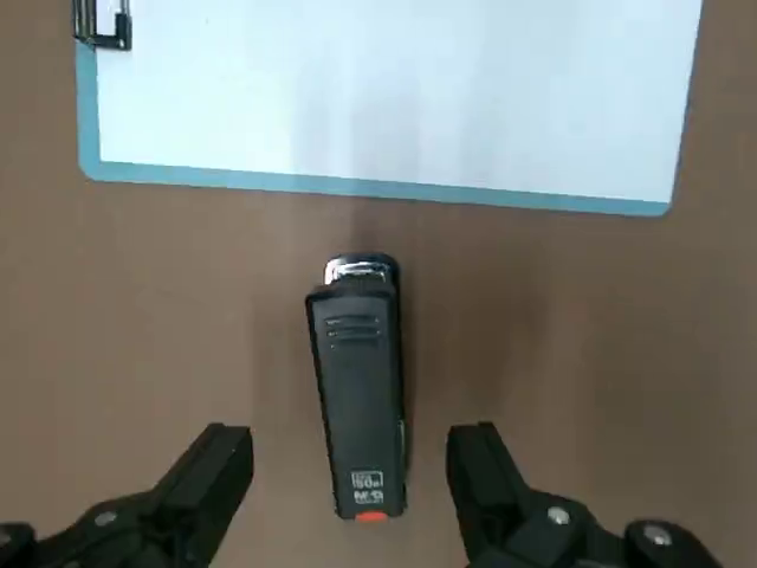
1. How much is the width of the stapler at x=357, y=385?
Best guess: 3.3 centimetres.
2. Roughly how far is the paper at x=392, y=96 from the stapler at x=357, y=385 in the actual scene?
Approximately 14.6 centimetres.
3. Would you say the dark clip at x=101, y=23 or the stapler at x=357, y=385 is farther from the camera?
The dark clip is farther.
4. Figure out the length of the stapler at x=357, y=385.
Looks like 12.6 centimetres.
